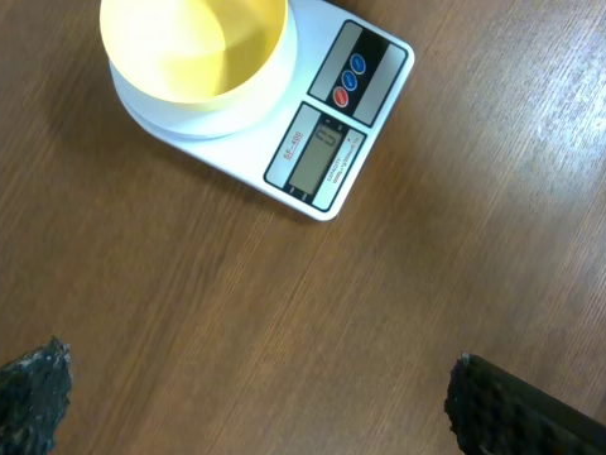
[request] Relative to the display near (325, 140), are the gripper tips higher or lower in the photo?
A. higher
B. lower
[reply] B
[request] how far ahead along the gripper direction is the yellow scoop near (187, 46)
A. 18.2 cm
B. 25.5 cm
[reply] B
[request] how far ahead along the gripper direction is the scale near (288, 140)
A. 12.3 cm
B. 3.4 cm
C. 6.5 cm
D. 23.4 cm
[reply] D
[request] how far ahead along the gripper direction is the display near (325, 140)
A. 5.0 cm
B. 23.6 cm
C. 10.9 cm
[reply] B
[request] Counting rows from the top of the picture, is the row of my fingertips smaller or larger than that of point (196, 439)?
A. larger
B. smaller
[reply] B
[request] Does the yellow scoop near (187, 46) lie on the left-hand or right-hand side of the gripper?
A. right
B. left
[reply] B
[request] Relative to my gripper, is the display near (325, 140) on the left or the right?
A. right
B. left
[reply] A
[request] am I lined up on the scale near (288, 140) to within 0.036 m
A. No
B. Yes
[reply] B
